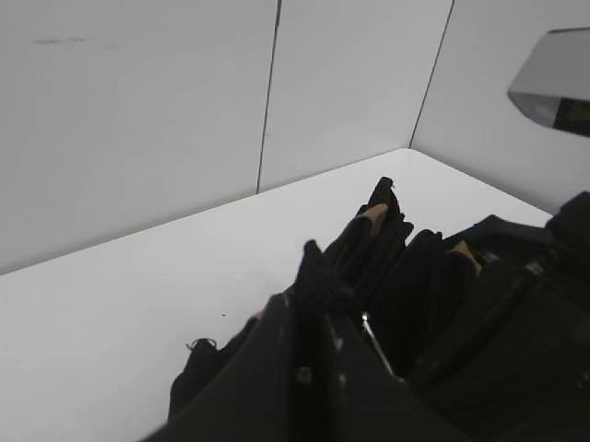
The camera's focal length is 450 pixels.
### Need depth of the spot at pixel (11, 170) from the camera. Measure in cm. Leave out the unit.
43.6

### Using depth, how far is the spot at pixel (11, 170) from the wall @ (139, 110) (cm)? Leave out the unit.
13.6

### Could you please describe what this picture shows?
A crumpled heap of dark fabric with some tan patches lies in front of plain, pale panels, with part of a gripper visible at the right edge.

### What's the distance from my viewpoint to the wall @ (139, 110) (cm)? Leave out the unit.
49.3

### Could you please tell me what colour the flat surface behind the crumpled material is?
White or pale grey

